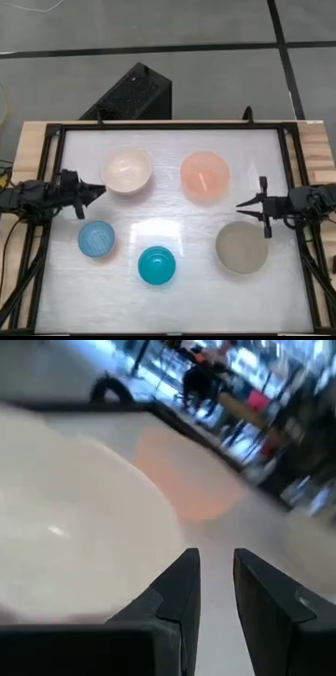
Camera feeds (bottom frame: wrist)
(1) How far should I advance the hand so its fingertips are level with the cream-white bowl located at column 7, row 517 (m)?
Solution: about 0.106 meters
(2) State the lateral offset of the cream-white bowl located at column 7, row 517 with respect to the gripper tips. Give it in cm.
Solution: left 14.2 centimeters
